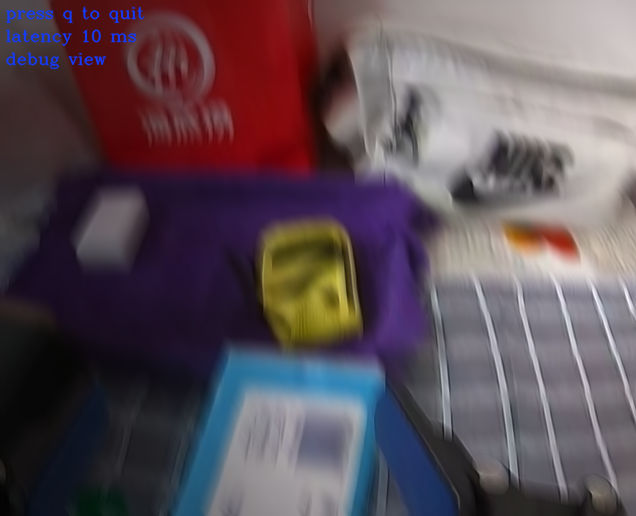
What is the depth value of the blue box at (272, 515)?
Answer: 163 millimetres
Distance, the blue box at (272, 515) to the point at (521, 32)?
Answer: 503 millimetres
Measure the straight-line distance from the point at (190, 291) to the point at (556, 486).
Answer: 310 millimetres
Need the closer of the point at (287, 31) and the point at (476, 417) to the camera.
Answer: the point at (476, 417)
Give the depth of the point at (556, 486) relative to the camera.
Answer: 206 millimetres
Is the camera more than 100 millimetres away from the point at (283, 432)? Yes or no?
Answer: yes
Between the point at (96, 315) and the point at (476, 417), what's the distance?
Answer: 290 millimetres
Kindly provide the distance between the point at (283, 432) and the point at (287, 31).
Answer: 296 millimetres
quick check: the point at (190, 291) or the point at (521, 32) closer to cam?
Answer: the point at (190, 291)
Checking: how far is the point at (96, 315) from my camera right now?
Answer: 298 millimetres
